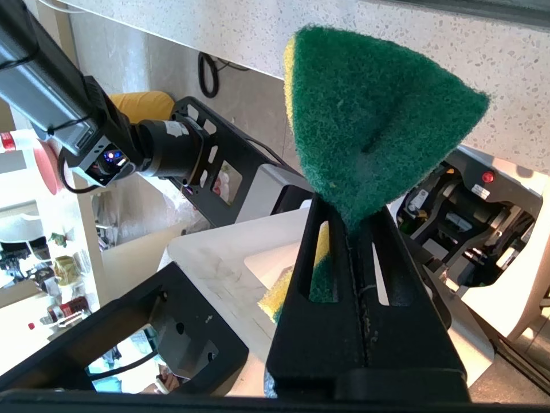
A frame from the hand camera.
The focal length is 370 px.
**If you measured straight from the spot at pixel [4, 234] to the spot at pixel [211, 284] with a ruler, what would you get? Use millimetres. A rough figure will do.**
4236

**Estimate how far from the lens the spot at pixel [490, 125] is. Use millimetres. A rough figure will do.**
292

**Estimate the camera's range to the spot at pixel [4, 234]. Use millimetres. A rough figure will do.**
3702

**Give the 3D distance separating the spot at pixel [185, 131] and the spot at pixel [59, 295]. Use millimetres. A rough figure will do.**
1538

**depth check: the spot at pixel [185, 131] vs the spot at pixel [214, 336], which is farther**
spot at pixel [185, 131]

